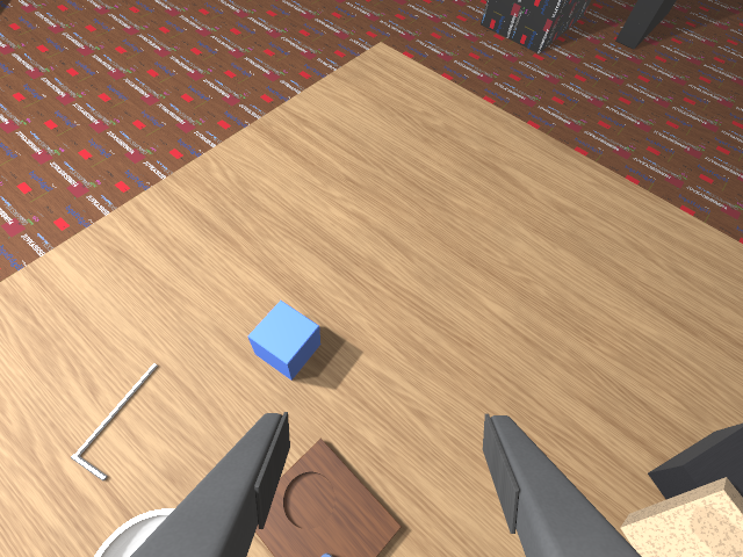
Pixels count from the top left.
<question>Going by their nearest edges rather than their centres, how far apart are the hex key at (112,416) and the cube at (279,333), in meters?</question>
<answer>0.079 m</answer>
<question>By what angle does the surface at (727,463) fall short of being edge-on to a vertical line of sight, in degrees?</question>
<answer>90 deg</answer>
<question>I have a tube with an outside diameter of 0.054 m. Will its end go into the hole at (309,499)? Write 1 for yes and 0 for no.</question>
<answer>0</answer>
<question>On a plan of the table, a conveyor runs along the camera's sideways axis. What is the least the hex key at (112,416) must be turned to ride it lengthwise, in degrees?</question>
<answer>61 deg</answer>
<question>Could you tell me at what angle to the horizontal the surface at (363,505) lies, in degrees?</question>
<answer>0 deg</answer>
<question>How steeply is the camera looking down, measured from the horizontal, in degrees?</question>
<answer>59 deg</answer>
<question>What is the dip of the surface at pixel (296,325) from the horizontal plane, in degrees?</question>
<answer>0 deg</answer>
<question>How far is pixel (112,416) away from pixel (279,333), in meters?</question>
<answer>0.143 m</answer>
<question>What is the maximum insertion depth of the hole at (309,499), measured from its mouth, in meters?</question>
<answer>0.005 m</answer>
